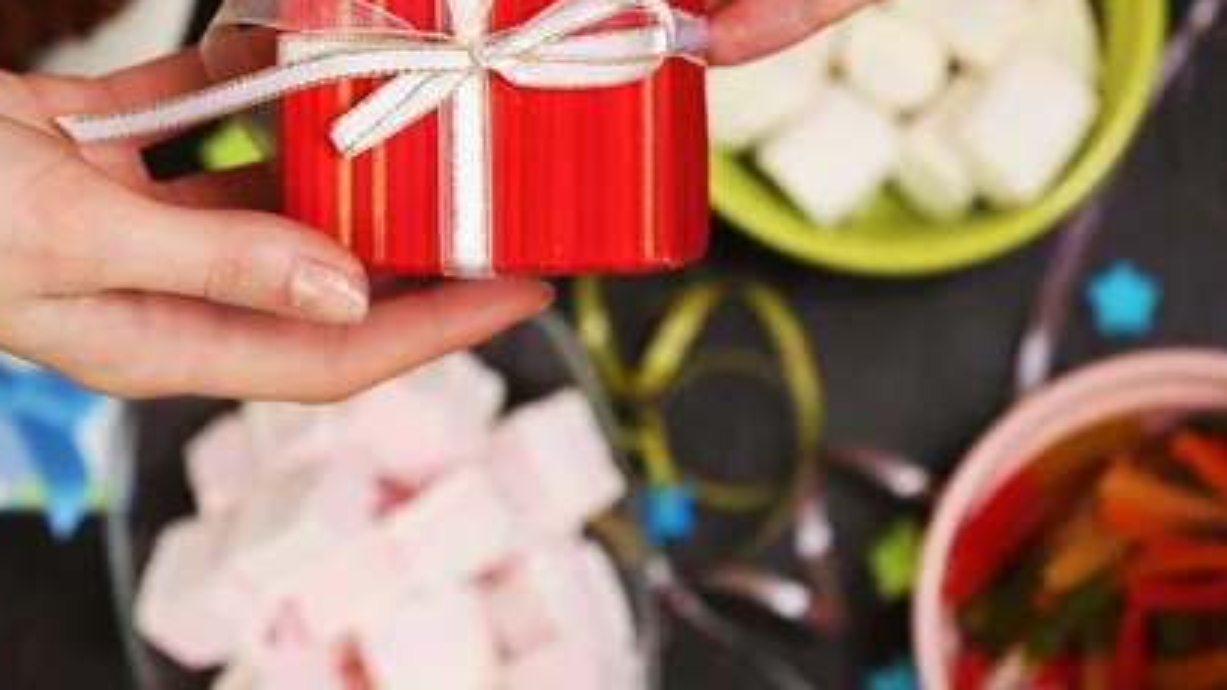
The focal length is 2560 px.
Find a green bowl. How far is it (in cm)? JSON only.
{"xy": [979, 232], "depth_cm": 64.8}
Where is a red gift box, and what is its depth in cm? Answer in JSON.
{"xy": [538, 136], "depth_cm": 52.3}
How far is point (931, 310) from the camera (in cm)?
70.4
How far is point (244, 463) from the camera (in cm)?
66.3
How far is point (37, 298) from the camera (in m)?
0.542
